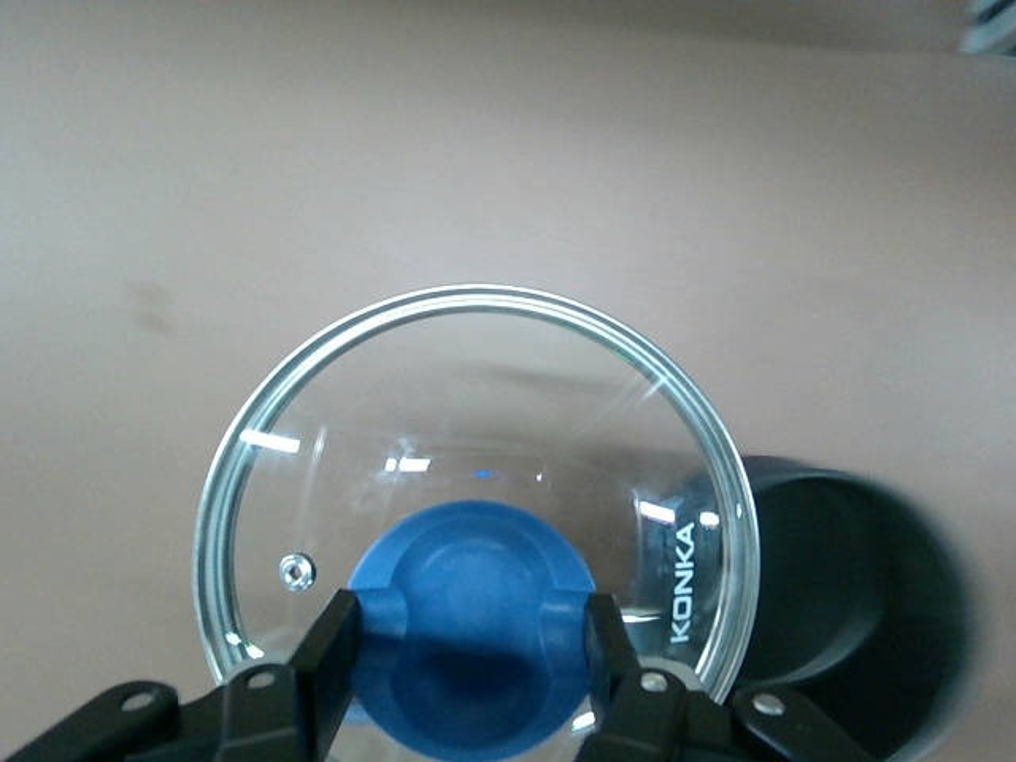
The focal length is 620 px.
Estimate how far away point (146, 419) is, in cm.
40.9
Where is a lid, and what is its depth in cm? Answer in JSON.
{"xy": [499, 437], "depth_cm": 37.7}
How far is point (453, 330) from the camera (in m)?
0.377
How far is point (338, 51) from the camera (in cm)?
39.2
